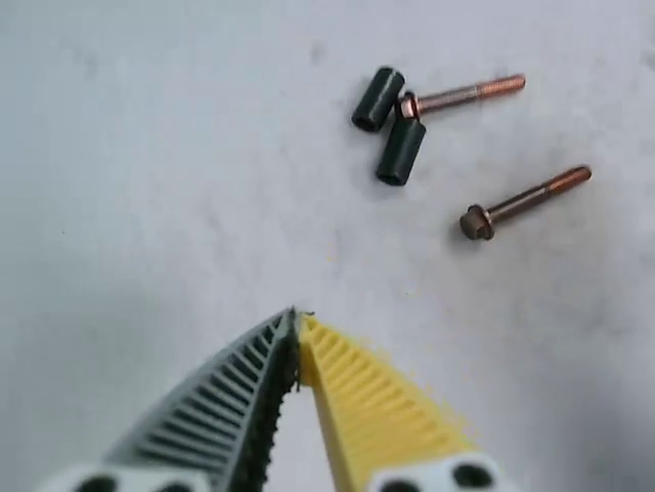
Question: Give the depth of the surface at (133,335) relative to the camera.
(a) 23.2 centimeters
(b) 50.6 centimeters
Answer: a

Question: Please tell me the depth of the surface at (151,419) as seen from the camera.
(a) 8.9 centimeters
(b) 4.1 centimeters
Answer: a

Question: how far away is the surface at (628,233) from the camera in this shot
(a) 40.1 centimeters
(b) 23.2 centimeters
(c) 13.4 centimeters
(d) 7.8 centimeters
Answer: b

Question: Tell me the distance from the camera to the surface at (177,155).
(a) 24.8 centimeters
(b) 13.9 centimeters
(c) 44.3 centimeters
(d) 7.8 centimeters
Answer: a

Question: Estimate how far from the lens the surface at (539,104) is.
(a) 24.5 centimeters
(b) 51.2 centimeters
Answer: a

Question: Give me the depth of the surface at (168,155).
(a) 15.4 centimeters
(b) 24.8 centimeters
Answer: b

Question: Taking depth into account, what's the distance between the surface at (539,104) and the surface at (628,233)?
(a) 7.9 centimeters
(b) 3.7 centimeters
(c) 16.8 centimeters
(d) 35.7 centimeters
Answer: a

